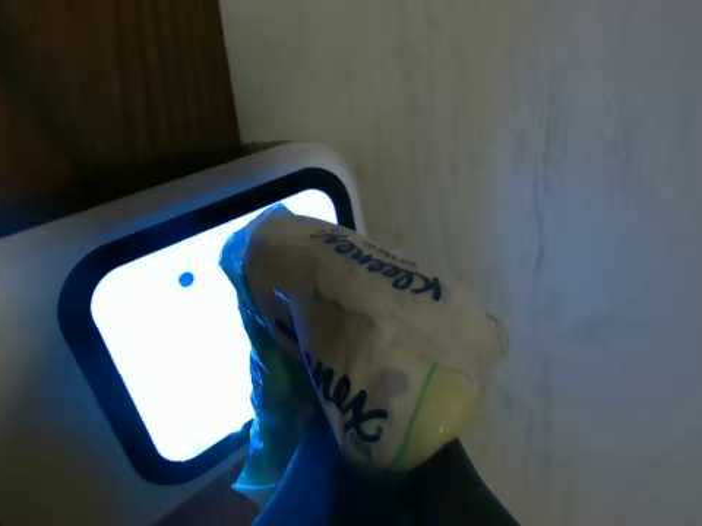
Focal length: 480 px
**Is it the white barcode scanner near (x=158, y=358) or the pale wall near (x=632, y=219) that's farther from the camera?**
Looking at the white barcode scanner near (x=158, y=358) and the pale wall near (x=632, y=219), the one further back is the pale wall.

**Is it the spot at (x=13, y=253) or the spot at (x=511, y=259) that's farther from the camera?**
Looking at the spot at (x=13, y=253) and the spot at (x=511, y=259), the one further back is the spot at (x=511, y=259).

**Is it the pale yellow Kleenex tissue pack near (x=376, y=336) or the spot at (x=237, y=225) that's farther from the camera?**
Looking at the pale yellow Kleenex tissue pack near (x=376, y=336) and the spot at (x=237, y=225), the one further back is the spot at (x=237, y=225).

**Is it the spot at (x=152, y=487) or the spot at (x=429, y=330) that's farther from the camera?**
Looking at the spot at (x=152, y=487) and the spot at (x=429, y=330), the one further back is the spot at (x=152, y=487).

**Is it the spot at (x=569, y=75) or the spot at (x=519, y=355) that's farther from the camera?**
Looking at the spot at (x=569, y=75) and the spot at (x=519, y=355), the one further back is the spot at (x=519, y=355).

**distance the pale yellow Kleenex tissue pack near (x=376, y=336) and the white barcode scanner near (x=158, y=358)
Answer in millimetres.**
The 3D distance between the pale yellow Kleenex tissue pack near (x=376, y=336) and the white barcode scanner near (x=158, y=358) comes to 66 millimetres.

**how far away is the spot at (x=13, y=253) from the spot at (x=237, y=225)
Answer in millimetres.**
The actual distance between the spot at (x=237, y=225) and the spot at (x=13, y=253) is close to 47 millimetres.

